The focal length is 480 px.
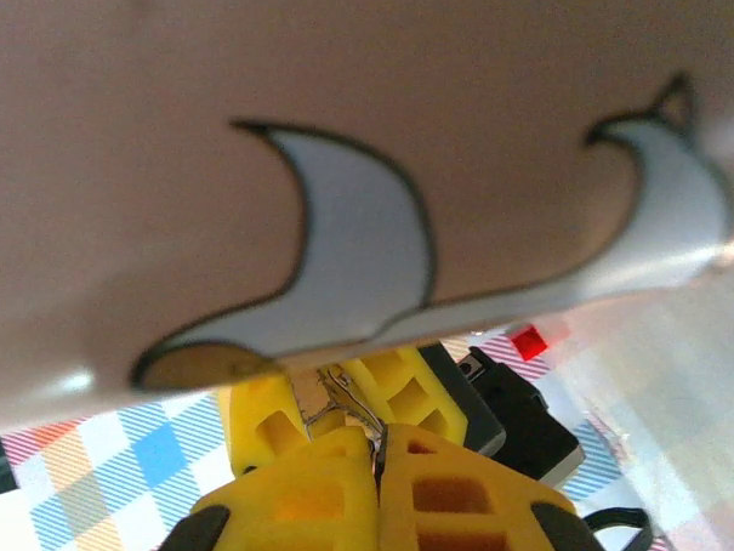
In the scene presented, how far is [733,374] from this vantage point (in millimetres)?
176

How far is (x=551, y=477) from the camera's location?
131mm

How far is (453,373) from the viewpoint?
119mm

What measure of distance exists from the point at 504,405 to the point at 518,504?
0.094 meters

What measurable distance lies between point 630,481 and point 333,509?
662 millimetres

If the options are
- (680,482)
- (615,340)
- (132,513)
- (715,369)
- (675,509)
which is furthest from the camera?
(132,513)

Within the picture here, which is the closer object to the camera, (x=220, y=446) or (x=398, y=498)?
(x=398, y=498)

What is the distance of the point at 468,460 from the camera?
2.91 inches

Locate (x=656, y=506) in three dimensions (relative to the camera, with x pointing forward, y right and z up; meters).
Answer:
(0.522, 0.320, -0.255)

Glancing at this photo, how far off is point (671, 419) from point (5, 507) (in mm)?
1042

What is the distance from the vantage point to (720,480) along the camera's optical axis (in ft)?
0.870

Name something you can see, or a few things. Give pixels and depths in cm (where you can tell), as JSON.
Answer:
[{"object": "key", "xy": [352, 405], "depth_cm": 11.0}, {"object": "tin", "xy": [387, 126]}]

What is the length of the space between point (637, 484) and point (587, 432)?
0.100 m

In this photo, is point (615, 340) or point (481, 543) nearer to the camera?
point (481, 543)

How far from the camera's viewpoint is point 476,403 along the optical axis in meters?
0.122

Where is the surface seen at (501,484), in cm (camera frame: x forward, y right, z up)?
(6.7, 1.9, -3.0)

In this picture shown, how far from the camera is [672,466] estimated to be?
346mm

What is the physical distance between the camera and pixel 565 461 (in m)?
0.132
